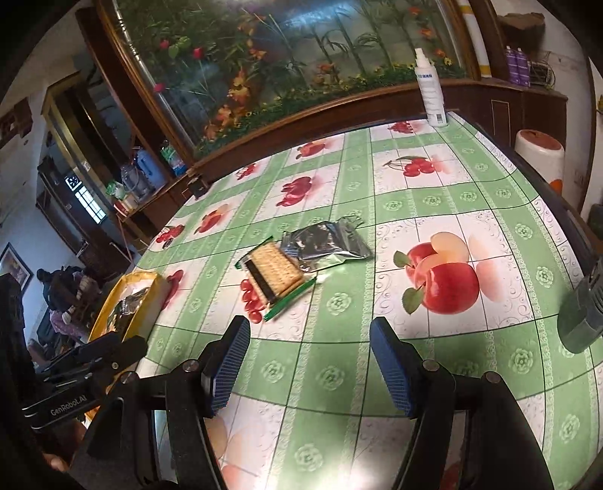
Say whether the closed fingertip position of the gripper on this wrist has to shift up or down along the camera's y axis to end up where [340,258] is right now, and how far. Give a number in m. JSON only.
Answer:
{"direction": "up", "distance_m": 0.038}

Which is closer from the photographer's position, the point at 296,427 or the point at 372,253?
the point at 296,427

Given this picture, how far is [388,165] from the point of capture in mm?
325

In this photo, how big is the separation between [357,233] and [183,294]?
26.8 centimetres

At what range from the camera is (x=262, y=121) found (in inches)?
44.34

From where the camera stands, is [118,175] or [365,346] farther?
[118,175]

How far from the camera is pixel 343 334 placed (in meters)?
0.18

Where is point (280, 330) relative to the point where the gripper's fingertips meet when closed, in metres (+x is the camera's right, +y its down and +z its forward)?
(-0.026, 0.029, 0.080)

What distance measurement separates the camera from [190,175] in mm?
606

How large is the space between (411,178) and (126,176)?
6.287ft

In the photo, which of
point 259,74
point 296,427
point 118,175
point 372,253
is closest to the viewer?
point 296,427

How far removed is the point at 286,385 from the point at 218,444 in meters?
0.09

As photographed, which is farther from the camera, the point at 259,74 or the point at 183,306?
the point at 259,74

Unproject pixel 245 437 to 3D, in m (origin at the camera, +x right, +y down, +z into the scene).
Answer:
(-0.052, 0.147, 0.146)

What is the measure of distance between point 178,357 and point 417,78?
601mm

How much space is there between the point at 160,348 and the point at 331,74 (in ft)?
4.22

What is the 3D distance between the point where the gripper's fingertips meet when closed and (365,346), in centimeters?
6.5

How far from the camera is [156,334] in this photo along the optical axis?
0.932 ft

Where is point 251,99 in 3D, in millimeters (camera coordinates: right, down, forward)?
(-314, -890, 1036)

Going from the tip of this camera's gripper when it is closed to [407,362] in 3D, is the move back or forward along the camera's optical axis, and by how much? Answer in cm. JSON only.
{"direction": "back", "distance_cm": 5.3}

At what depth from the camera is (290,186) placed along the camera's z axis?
1.337ft

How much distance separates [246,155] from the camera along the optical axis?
124.8 cm

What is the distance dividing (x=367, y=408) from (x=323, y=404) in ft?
0.11

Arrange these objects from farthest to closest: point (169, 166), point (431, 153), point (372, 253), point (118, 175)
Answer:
point (118, 175), point (169, 166), point (431, 153), point (372, 253)

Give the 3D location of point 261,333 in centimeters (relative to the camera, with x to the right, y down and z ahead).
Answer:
(-4.5, 7.1, 21.5)

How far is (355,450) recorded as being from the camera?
115 mm

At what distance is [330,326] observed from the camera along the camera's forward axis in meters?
0.19
